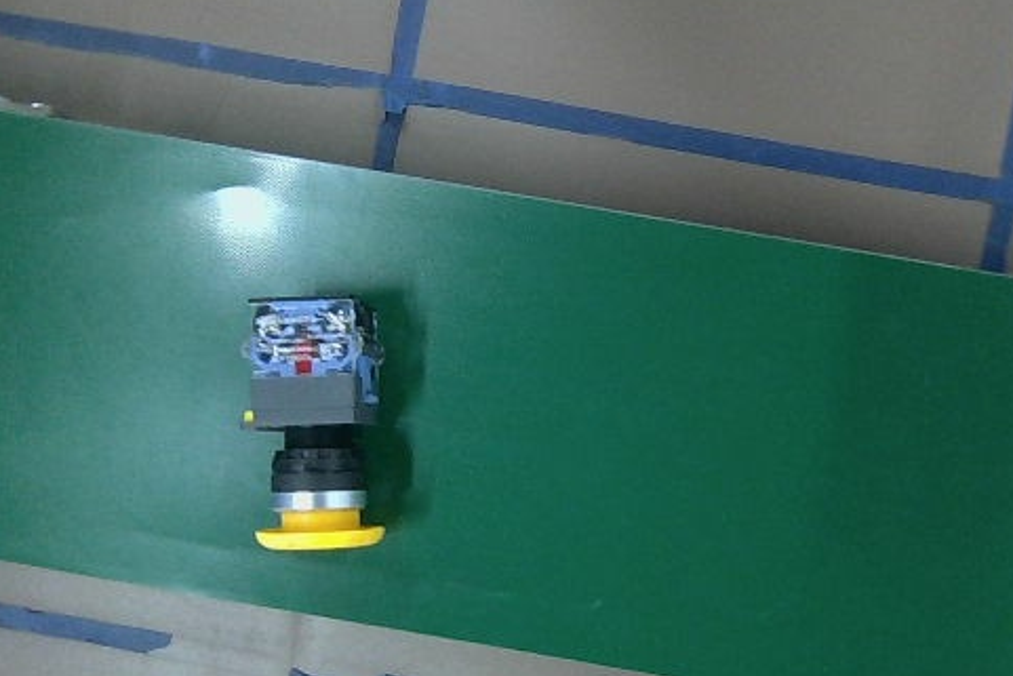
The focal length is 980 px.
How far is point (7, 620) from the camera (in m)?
0.411
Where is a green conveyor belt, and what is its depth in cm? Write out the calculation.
Pixel: (698, 453)
Endpoints: (551, 653), (624, 214)
Size in the image = √((624 − 551)² + (653 − 214)²) = 445 px
Physical size ≈ 14.8 cm
Distance = focal length × physical size / size in the image = 980 × 14.8 / 445 = 32.6 cm
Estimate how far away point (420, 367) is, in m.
0.328
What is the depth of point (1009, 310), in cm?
31.9
